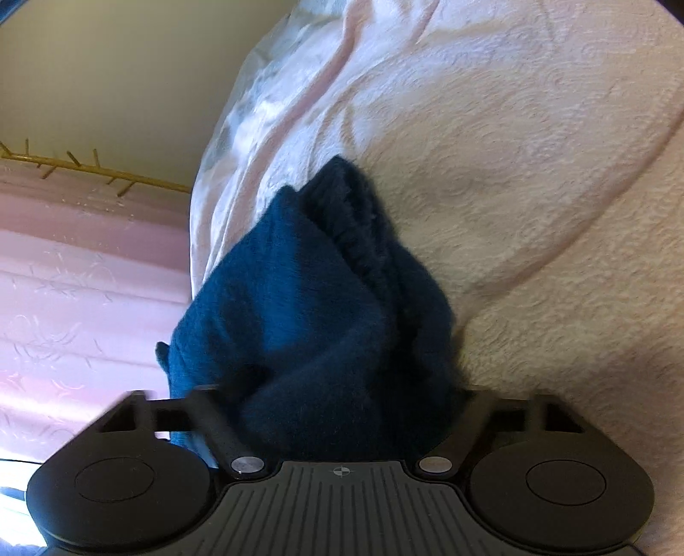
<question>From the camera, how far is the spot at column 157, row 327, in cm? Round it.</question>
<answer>89 centimeters</answer>
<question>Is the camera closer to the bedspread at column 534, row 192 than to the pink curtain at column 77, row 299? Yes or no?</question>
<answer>Yes</answer>
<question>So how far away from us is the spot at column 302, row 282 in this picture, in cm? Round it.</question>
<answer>13 centimeters</answer>
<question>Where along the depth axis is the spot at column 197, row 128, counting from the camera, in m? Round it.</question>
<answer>1.09 meters</answer>
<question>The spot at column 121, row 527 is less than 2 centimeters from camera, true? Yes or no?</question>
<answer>No</answer>
